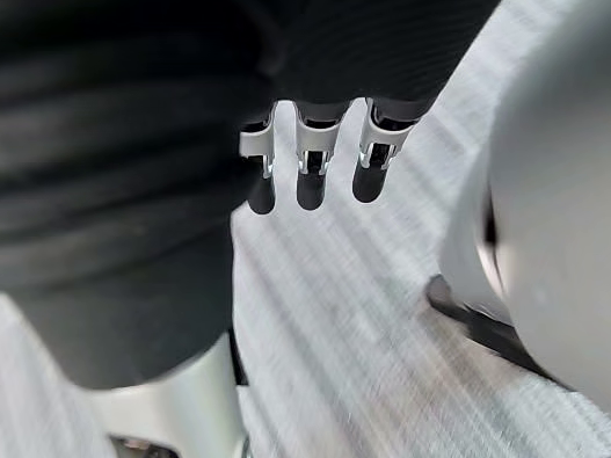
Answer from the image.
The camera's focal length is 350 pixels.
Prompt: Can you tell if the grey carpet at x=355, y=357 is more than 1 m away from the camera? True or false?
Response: false

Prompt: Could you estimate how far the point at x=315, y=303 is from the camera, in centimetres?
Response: Maybe 58.8 cm.

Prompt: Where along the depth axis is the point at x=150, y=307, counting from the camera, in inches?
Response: The camera is 2.3 in from the point at x=150, y=307.

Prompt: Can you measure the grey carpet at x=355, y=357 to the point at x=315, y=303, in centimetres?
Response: They're about 10.5 cm apart.

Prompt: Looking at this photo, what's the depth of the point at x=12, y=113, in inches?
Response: About 1.6 in.

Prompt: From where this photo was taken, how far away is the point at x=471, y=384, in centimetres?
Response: Looks like 50.4 cm.

